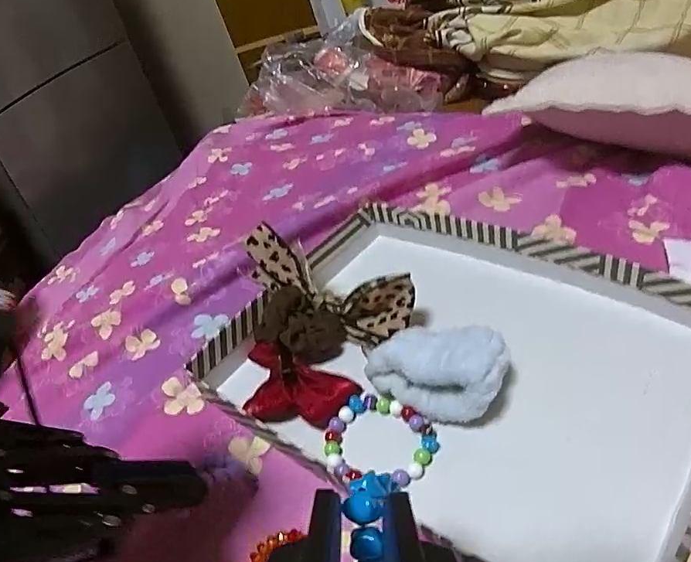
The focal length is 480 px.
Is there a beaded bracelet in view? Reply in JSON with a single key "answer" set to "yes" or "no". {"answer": "yes"}
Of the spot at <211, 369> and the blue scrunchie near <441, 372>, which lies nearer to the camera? The blue scrunchie near <441, 372> is nearer.
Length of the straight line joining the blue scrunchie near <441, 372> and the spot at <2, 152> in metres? Just about 1.280 m.
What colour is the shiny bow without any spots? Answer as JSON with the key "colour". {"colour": "red"}
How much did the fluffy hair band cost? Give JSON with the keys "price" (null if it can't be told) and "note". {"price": null, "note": "The photo doesn't show what it cost, so I can't tell."}
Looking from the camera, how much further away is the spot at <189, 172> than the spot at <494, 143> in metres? That's about 0.231 m.
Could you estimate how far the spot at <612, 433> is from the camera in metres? Close to 0.230 m.
